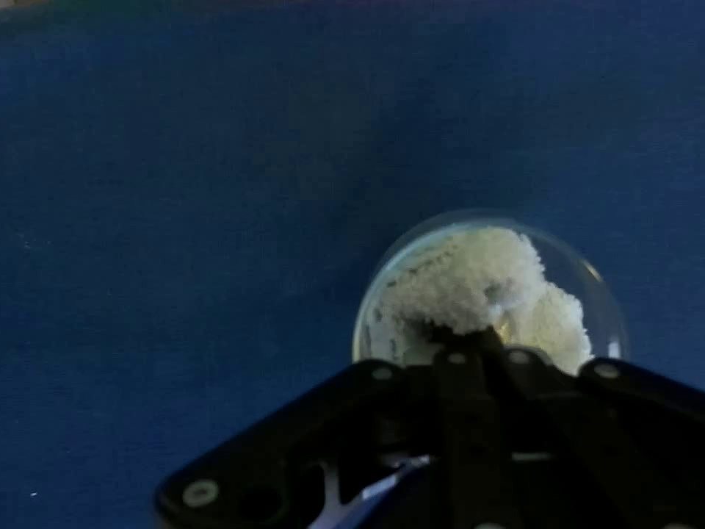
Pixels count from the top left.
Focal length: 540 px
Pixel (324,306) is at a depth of 25.6 cm.
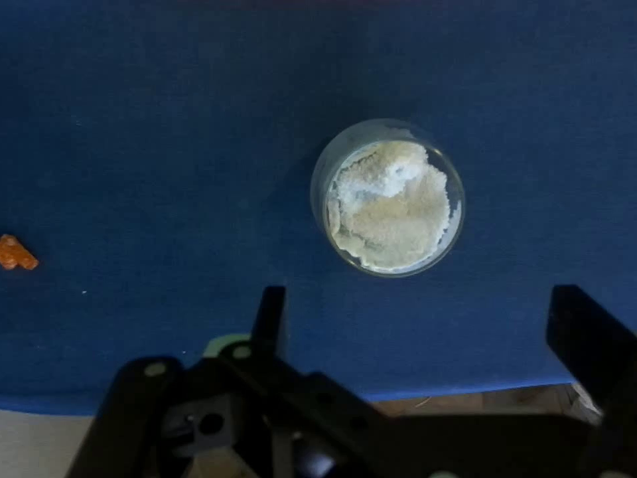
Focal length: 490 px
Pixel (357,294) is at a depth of 37.5 cm.
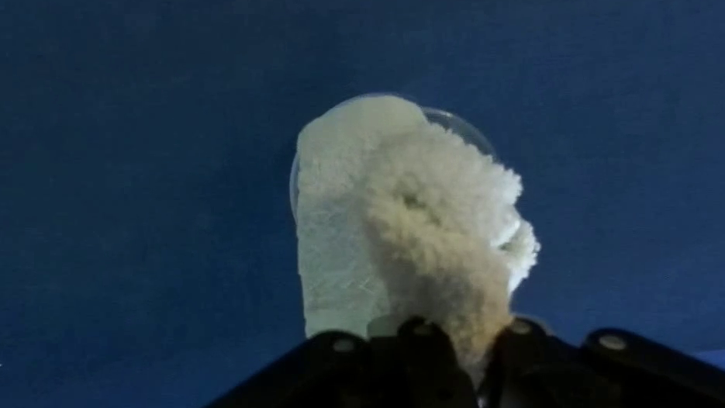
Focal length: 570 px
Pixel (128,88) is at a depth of 29.5 cm.
